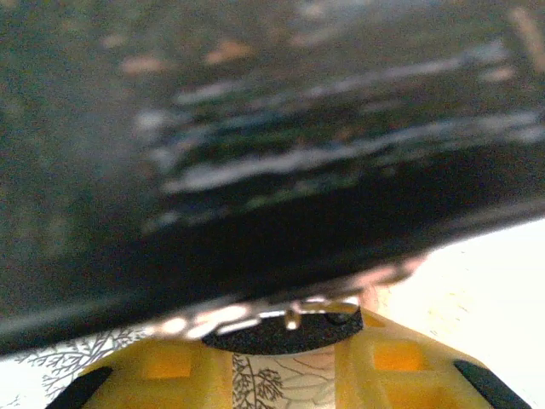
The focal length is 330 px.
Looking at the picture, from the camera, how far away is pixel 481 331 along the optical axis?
0.106m

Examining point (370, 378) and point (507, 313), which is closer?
point (370, 378)

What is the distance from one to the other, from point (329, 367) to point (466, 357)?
34 millimetres

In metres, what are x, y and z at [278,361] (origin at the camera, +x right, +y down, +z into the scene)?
(0.001, 0.048, 0.102)

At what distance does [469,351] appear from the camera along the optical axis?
0.105m

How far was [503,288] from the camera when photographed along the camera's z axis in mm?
109

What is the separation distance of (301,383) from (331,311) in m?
0.039

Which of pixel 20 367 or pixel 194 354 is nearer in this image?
pixel 194 354

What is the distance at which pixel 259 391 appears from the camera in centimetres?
10.0

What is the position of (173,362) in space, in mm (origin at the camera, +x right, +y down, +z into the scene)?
(-22, 34, 72)

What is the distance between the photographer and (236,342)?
7.5cm

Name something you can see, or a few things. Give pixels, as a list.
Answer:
- padlock (281, 333)

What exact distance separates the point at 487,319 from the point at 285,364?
67 millimetres

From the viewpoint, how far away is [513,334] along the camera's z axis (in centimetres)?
10.7

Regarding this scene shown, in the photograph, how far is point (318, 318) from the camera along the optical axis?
2.99 inches

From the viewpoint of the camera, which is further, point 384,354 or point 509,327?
point 509,327

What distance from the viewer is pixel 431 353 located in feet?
0.217
